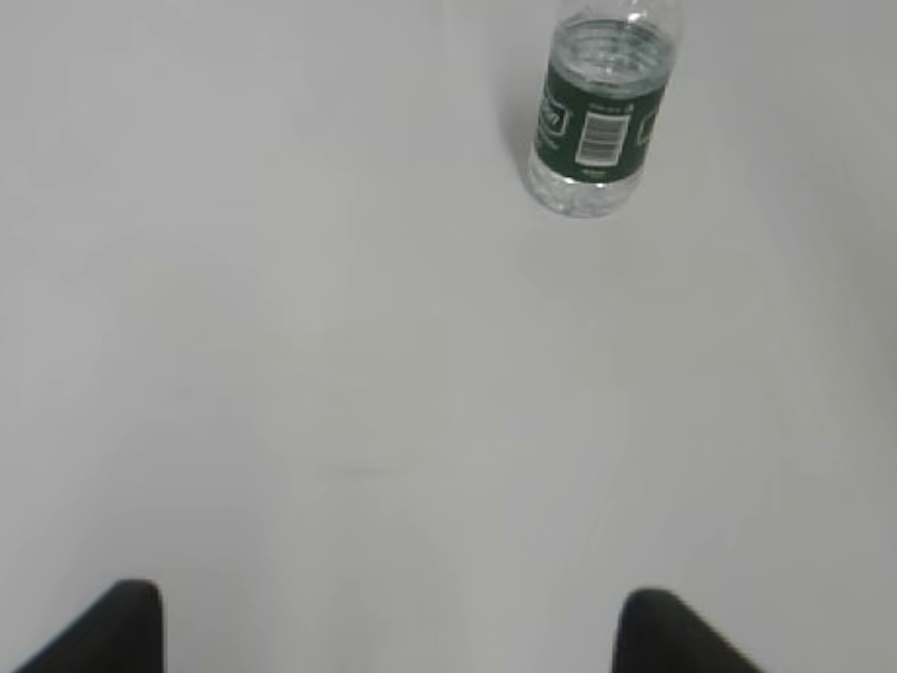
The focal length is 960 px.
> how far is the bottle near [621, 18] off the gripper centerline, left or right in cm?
10.4 centimetres right.
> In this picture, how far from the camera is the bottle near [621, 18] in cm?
43.6 centimetres.
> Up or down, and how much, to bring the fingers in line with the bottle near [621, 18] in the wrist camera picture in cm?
6.7 centimetres up.
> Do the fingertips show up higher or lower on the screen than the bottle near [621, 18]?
Lower.
